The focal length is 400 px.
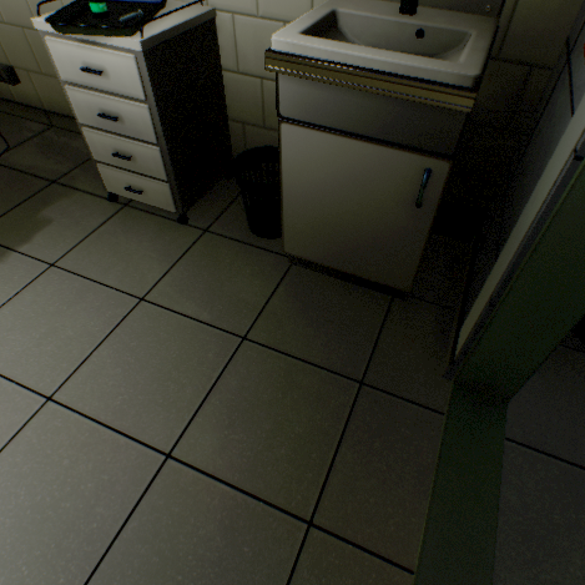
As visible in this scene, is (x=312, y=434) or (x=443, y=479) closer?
(x=443, y=479)

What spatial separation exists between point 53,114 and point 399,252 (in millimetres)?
2500

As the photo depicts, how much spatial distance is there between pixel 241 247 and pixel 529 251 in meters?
1.33

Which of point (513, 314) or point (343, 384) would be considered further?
point (343, 384)

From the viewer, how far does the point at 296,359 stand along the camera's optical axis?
1573 millimetres

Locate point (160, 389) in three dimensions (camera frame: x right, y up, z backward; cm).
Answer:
(-48, -35, -150)

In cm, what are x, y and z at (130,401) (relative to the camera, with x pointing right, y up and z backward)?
(-57, -38, -147)

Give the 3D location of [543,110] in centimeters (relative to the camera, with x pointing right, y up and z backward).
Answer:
(86, 62, -129)

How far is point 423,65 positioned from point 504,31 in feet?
2.09

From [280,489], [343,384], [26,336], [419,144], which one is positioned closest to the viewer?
[419,144]

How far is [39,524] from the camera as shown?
1229 millimetres

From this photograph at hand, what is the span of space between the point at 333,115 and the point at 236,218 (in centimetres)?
100

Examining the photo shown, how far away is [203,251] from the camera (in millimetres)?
1974

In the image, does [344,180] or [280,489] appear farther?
[344,180]

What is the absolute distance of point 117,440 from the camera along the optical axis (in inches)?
54.4

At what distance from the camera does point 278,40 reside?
113 cm

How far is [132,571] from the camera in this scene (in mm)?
1148

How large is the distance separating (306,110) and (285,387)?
0.97 metres

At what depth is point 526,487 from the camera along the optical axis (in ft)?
4.12

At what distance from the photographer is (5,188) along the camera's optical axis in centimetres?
230

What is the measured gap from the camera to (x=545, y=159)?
1.03m

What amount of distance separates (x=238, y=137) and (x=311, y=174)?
93 cm

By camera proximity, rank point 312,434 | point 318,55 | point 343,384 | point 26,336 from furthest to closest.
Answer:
point 26,336
point 343,384
point 312,434
point 318,55
